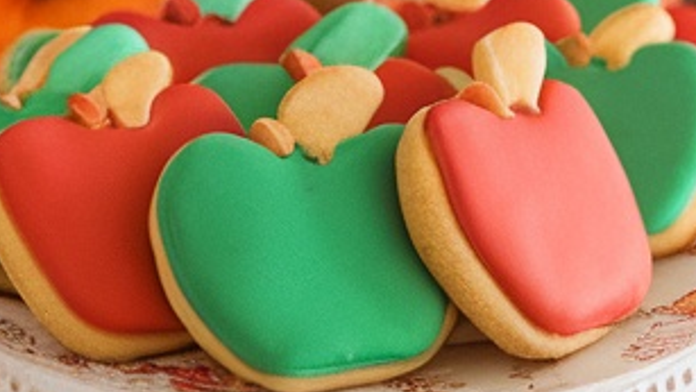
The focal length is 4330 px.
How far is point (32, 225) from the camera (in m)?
1.062
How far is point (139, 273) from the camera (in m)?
1.059
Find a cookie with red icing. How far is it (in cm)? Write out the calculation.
Location: (524, 202)
Opposite edges: (477, 53), (574, 345)
Apparent span = sqrt((574 - 477)**2 + (345 - 53)**2) = 308 px
True span ~ 7.6 cm
Depth = focal length * true span / apparent span = 4330 * 7.6 / 308 = 106.8 cm
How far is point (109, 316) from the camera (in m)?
1.055
